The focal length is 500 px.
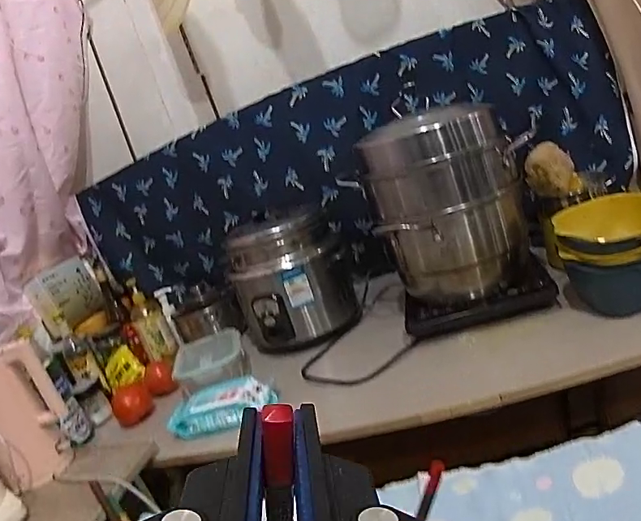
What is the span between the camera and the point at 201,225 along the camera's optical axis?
4.288 feet

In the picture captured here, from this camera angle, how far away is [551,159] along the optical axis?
2.895 ft

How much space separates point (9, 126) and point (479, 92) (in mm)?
1140

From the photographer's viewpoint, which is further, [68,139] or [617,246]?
[68,139]

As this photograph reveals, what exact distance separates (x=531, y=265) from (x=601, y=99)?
434 millimetres

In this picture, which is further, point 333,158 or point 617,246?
point 333,158

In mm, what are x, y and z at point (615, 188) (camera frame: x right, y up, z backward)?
(634, 164, -941)

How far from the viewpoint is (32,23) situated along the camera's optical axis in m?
1.11

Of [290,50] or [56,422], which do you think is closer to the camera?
[56,422]

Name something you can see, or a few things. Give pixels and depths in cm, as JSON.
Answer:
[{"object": "brighter red chopstick", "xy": [277, 428], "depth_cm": 10.6}]

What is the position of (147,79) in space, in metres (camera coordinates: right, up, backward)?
(-0.483, 0.526, -1.313)

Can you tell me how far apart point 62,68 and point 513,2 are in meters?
1.22

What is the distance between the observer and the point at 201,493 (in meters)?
0.09

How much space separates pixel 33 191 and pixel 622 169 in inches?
55.46

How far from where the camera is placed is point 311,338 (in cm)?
100.7

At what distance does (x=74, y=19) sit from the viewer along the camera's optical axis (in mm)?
1231

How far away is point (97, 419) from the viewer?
38.28 inches

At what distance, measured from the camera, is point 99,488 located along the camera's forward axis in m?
0.67
